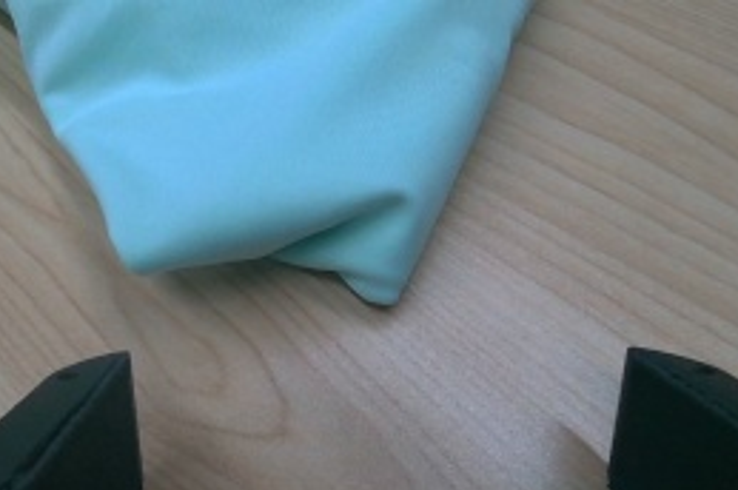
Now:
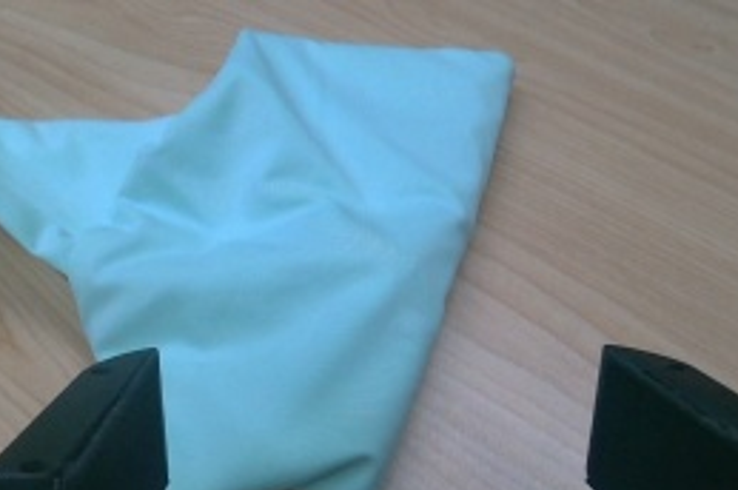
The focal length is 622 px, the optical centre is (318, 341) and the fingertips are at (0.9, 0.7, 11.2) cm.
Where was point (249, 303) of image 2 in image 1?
[239, 18]
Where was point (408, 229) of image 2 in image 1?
out of view
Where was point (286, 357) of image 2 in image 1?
[287, 77]
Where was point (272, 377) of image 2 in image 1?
[266, 101]
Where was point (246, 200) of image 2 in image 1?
out of view
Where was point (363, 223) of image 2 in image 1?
out of view
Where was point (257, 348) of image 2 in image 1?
[248, 72]
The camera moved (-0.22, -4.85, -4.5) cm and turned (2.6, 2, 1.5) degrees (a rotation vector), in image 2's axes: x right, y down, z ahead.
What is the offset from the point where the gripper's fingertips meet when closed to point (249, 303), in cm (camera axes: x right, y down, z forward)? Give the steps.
Same point in image 1: (239, 18)
Lens distortion: small
Without the rotation = (239, 18) rotated by (-2.6, -2, -1.5) degrees = (211, 54)
Parallax in y = 54 - 303 = -249 px
Pixels from centre = 54 - 341 = -287 px
Depth = (focal length * move down - pixels from centre * move ahead) / parallax = (622 * (-4.85) - (-287) * (-4.5)) / (-249) = (-3016.7 - 1291.5) / (-249) = -4308.2 / (-249) = 17.3 cm
Right of the camera = (x - centre x) * depth / focal length = (249 - 318) * 17.3 / 622 = -1.9 cm
Down from the camera = (y - centre y) * depth / focal length = (303 - 341) * 17.3 / 622 = -1.1 cm
From the fingertips = (right, down, depth) - fingertips = (-1.9, -1.1, 17.3) - (0.9, 0.7, 11.2) = (-2.8, -1.8, 6.1) cm
Between the fingers? no
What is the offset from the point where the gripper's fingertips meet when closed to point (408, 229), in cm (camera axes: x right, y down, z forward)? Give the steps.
Same point in image 1: out of view, so can't triangulate
Depth ~ 18.2 cm
Right of the camera = (x - centre x) * depth / focal length = (408 - 318) * 18.2 / 622 = 2.6 cm
Down from the camera = (y - centre y) * depth / focal length = (229 - 341) * 18.2 / 622 = -3.3 cm
From the fingertips = (right, down, depth) - fingertips = (2.6, -3.3, 18.2) - (0.9, 0.7, 11.2) = (1.7, -4.0, 7.0) cm
Between the fingers? no
